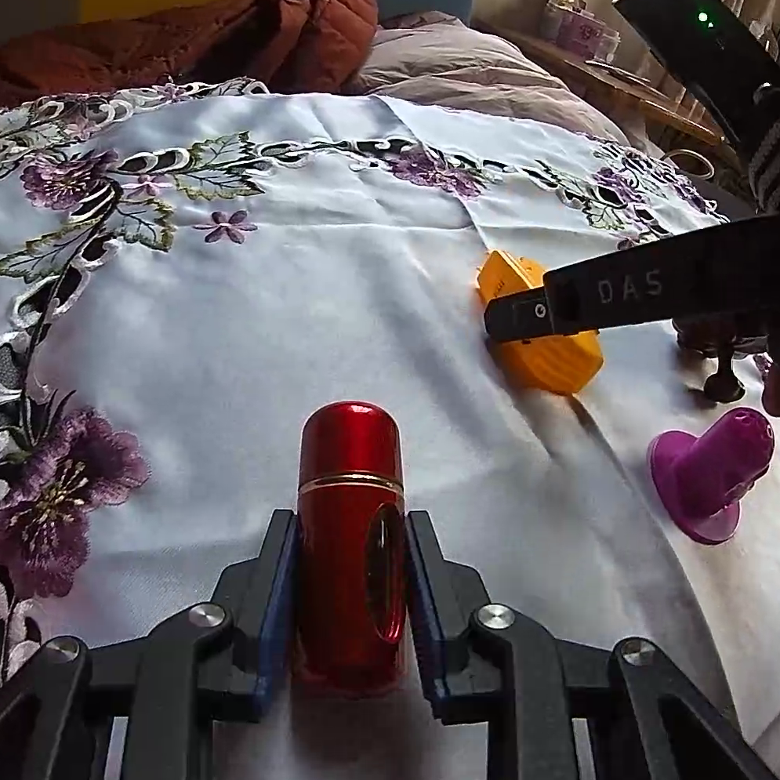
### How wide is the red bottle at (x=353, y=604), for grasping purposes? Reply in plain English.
About 2.3 centimeters.

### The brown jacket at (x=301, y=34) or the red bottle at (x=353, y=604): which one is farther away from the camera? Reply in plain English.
The brown jacket is more distant.

